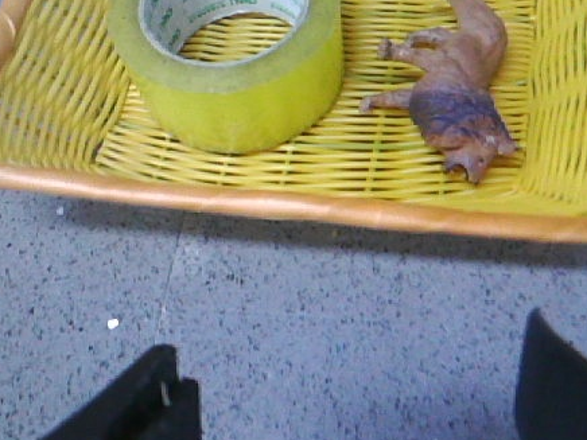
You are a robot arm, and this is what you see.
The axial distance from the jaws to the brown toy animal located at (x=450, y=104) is 20 centimeters.
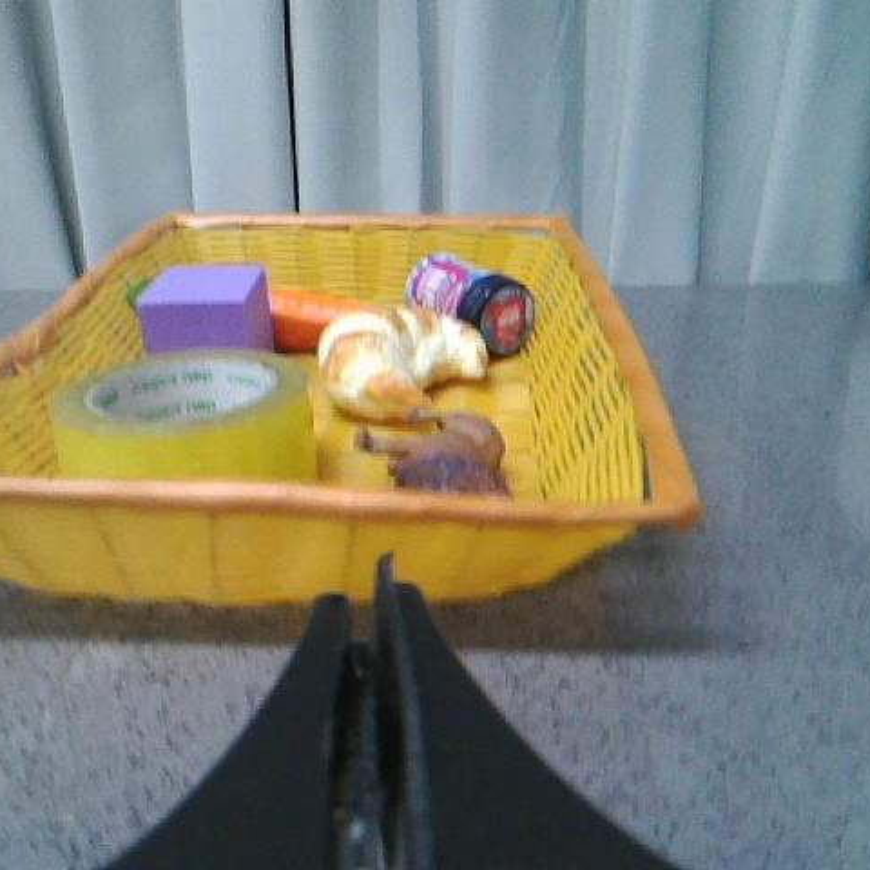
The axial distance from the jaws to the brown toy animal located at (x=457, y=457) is 23 centimeters.
